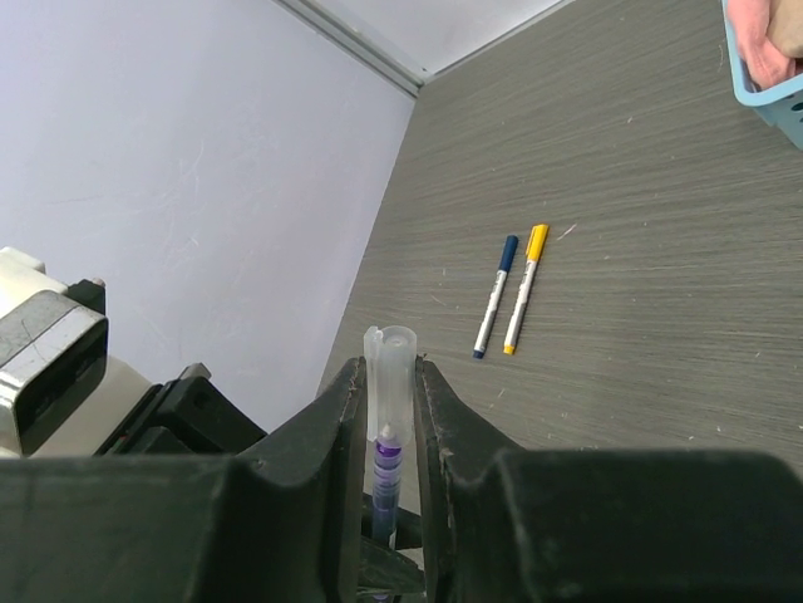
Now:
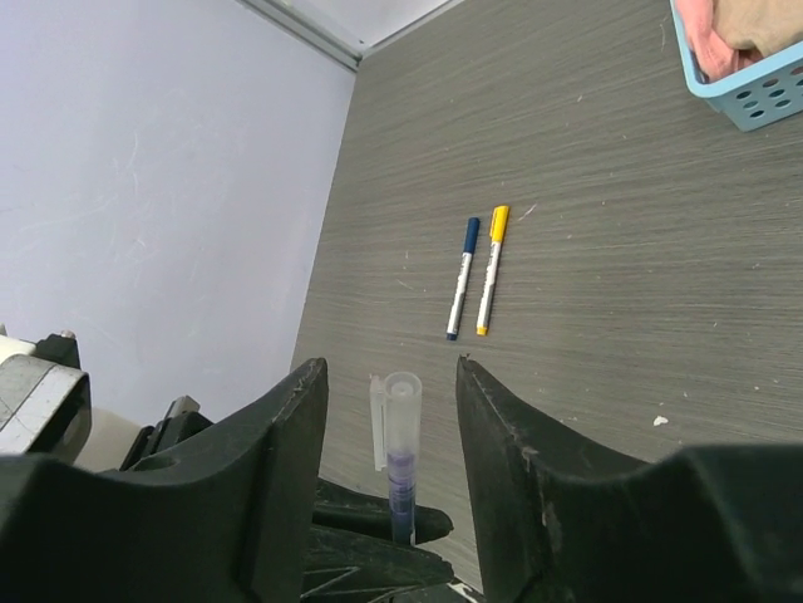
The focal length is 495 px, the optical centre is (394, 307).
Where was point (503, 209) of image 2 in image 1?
[542, 227]
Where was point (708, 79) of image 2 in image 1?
[759, 89]
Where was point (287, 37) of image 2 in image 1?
[354, 61]
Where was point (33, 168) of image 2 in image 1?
[107, 164]
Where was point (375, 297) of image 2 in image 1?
[409, 312]
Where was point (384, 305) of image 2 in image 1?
[417, 321]
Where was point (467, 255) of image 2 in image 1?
[502, 273]
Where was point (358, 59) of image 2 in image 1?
[419, 86]
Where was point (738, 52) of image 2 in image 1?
[794, 61]
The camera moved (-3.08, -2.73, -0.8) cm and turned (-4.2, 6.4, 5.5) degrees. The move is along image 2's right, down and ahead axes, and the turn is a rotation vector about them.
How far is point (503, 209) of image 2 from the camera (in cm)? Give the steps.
Same point in image 1: (542, 227)
Lens distortion: small
Without the rotation = (542, 227) rotated by (4.2, -6.4, -5.5) degrees = (475, 181)
Parallax in x = 475 - 503 = -28 px
Pixels from centre = 475 - 394 = 81 px
Depth = (focal length * move right - pixels from centre * move ahead) / parallax = (495 * (-3.08) - 81 * (-0.8)) / (-28) = (-1524.6 - (-64.8)) / (-28) = -1459.8 / (-28) = 52.1 cm
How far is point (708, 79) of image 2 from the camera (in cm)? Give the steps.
Same point in image 1: (759, 89)
Lens distortion: small
Without the rotation = (759, 89) rotated by (4.2, -6.4, -5.5) degrees = (668, 31)
Parallax in y = 31 - 79 = -48 px
Pixels from centre = 31 - 307 = -276 px
Depth = (focal length * move down - pixels from centre * move ahead) / parallax = (495 * (-2.73) - (-276) * (-0.8)) / (-48) = (-1351.35 - 220.8) / (-48) = -1572.15 / (-48) = 32.8 cm
